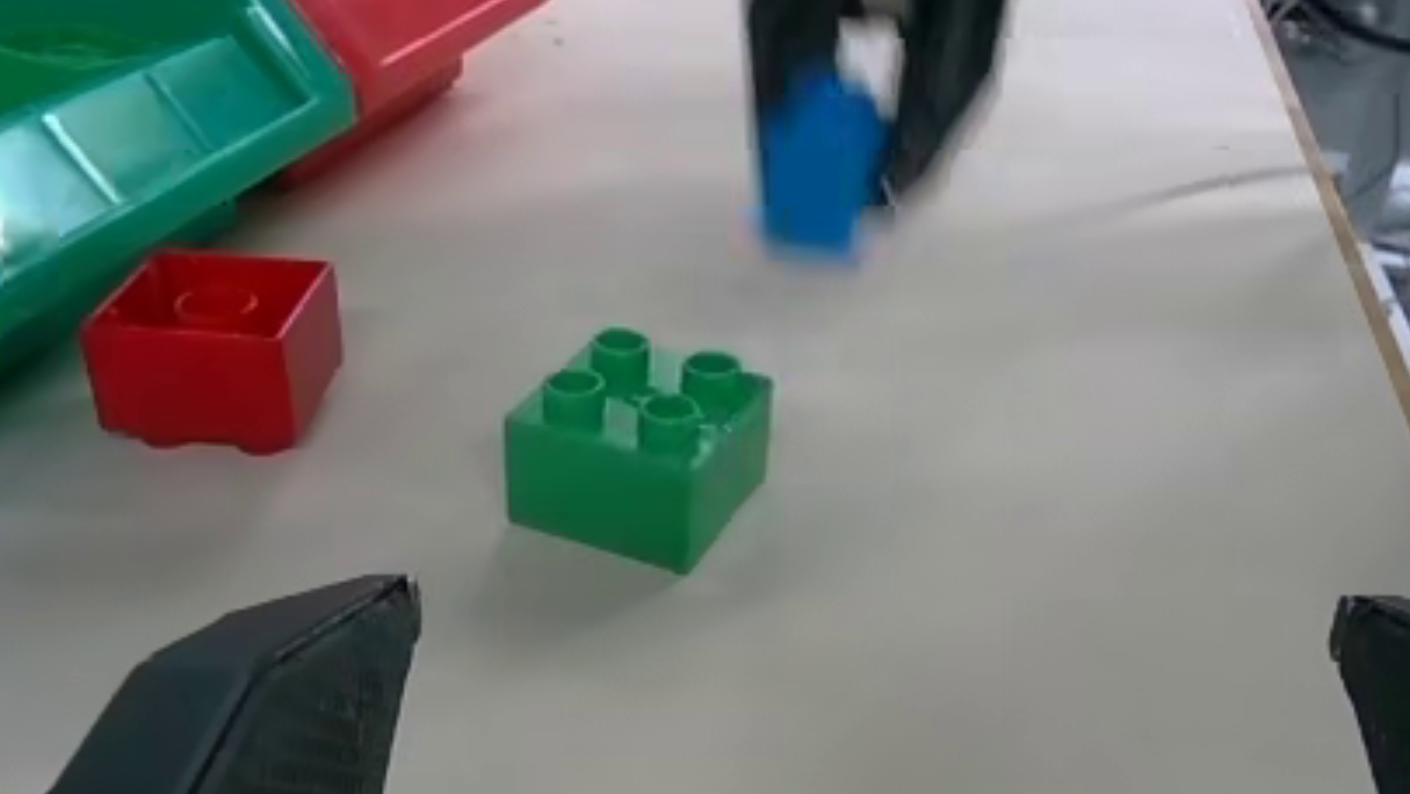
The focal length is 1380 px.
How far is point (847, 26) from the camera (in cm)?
26.6
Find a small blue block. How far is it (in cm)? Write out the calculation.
Location: (826, 130)
Edges: (792, 249), (836, 73)
Size in pixels = √((836 - 792)² + (249 - 73)²) = 181 px
Actual size ≈ 3.6 cm
Depth = focal length × actual size / size in pixels = 1380 × 3.6 / 181 = 27.4 cm
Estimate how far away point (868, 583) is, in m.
0.216
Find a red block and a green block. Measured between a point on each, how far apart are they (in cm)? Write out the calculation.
Red block: pixel (214, 346), depth ≈ 21.8 cm
Green block: pixel (638, 444), depth ≈ 20.8 cm
Difference across the image ≈ 7.1 cm
Depth difference = 21.8 - 20.8 = 1.0 cm
Distance = √(difference across the image² + depth difference²) = √(7.1² + 1.0²) = 7.2 cm
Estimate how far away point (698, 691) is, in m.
0.192
